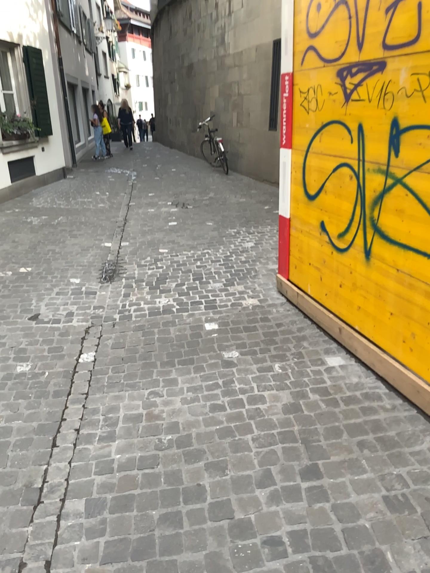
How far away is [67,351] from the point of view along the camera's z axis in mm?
3125

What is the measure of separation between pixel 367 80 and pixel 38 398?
2444mm

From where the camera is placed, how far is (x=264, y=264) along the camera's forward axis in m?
4.57

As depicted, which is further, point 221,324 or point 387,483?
point 221,324

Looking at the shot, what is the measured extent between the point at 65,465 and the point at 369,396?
1547 millimetres

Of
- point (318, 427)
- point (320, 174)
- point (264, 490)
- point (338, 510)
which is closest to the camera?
point (338, 510)

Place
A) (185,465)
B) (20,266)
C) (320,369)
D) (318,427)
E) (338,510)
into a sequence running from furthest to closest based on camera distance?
(20,266)
(320,369)
(318,427)
(185,465)
(338,510)

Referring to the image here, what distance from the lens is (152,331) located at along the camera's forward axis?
3.38 meters

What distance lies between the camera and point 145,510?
1.89 meters

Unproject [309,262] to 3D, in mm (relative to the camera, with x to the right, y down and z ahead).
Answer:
(682, -132, 3406)

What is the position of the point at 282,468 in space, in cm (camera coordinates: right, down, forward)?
(30, 81, 206)

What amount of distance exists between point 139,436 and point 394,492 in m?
1.17

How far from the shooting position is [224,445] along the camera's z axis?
2.22 m

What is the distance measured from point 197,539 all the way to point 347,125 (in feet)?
7.17

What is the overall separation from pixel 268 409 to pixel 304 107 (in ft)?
6.41

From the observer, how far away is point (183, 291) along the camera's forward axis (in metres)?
4.03

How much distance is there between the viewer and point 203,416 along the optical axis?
2436 millimetres

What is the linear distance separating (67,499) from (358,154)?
2207 mm

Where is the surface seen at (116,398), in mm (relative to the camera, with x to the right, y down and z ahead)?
(-541, 656, 2631)

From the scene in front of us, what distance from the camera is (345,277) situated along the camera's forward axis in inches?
116

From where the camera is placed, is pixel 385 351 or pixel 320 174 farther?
pixel 320 174

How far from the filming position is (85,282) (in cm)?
432

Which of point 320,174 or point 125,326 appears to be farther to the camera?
point 125,326
